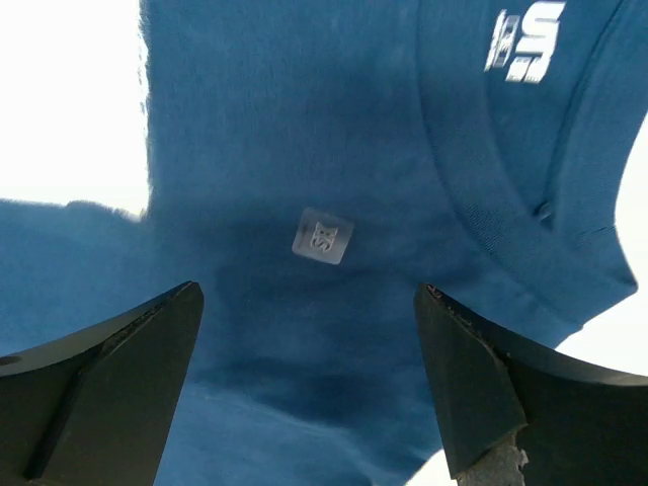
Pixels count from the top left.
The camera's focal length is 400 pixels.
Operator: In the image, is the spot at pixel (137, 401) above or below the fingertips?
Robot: below
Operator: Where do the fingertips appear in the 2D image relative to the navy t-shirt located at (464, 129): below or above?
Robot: below
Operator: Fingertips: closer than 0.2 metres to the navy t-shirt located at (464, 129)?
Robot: yes
